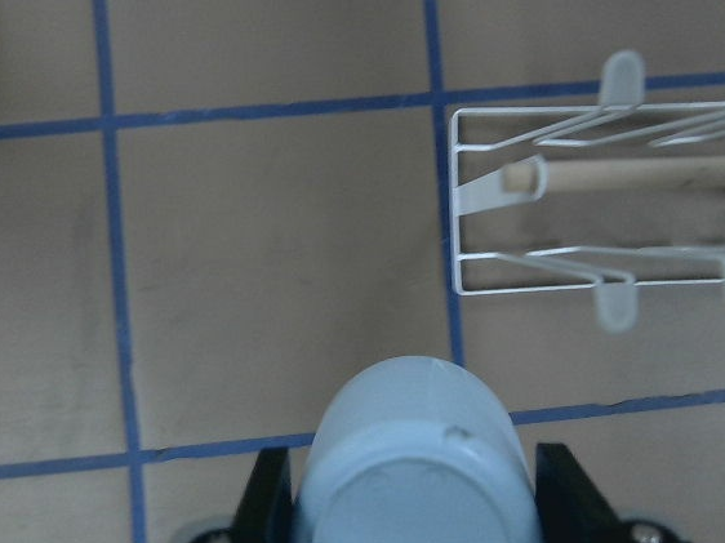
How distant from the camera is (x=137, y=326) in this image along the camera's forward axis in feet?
1.42

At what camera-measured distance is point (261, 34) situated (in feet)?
1.40

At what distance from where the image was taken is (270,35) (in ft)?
1.41

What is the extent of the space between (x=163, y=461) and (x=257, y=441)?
6.8cm

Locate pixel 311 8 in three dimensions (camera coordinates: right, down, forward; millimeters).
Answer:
(-37, -190, 429)

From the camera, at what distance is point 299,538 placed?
0.12m

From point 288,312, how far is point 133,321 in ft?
0.36

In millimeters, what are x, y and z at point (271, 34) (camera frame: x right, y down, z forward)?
(-65, -171, 428)

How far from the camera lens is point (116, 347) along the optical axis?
0.43 metres

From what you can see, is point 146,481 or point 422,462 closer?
point 422,462

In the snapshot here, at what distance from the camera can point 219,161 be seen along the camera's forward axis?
0.43m

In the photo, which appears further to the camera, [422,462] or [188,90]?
[188,90]

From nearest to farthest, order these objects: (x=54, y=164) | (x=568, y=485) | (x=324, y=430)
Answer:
(x=568, y=485) → (x=324, y=430) → (x=54, y=164)

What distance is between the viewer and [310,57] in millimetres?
430

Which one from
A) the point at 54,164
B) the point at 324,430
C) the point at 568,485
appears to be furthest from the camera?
the point at 54,164

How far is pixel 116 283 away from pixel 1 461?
0.494ft

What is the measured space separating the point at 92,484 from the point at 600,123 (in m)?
0.45

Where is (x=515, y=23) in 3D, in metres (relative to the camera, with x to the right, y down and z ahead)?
(0.112, -0.182, 0.435)

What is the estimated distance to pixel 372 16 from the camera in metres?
0.43

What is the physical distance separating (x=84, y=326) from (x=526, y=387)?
0.32 meters

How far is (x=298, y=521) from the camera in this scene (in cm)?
11.8

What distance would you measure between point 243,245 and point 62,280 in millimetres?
130

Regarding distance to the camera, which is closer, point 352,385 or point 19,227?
point 352,385
